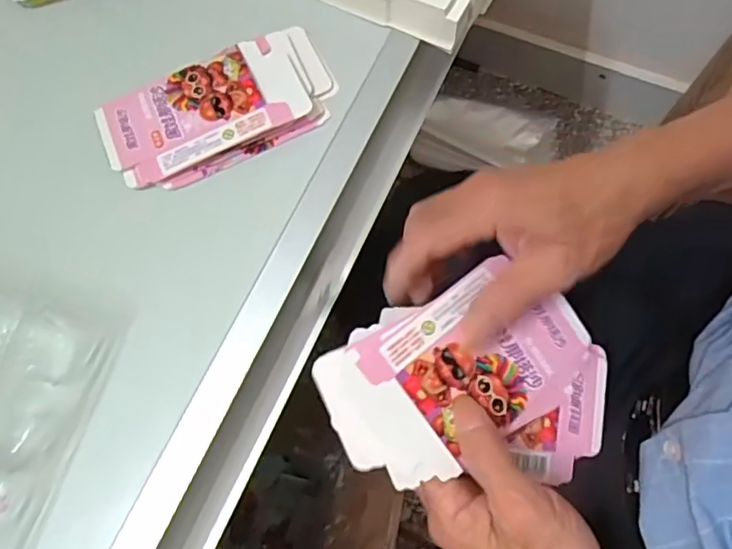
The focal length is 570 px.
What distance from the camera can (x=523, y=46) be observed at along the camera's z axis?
1.22m

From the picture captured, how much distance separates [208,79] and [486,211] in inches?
9.68

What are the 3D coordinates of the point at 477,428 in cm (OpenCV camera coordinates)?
(6.0, 8.3, 30.5)

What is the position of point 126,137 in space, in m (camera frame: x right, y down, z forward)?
(-0.175, -0.100, 0.414)

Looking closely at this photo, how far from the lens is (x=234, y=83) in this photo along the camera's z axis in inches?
16.41

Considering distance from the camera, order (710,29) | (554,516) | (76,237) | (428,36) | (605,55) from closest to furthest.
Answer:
(554,516) < (76,237) < (428,36) < (710,29) < (605,55)

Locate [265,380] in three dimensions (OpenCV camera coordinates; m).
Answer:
(-0.077, 0.081, 0.431)

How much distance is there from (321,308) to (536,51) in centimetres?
100.1

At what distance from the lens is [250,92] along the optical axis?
413 mm

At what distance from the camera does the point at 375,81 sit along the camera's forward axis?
472mm

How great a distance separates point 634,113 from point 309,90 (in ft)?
3.43

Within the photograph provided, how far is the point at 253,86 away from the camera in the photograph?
16.34 inches

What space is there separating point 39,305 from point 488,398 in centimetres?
29.7

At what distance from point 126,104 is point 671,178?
0.37m

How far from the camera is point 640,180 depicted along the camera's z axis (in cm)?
30.2

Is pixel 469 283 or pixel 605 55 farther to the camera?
pixel 605 55

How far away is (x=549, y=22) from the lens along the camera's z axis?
118.9cm

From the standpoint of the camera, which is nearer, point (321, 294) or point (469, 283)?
point (469, 283)

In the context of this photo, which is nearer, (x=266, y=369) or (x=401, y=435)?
(x=401, y=435)

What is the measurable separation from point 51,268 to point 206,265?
0.338 feet

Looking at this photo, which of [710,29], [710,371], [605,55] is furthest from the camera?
[605,55]

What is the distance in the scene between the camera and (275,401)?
1.394 feet

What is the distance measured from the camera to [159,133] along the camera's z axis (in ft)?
1.35
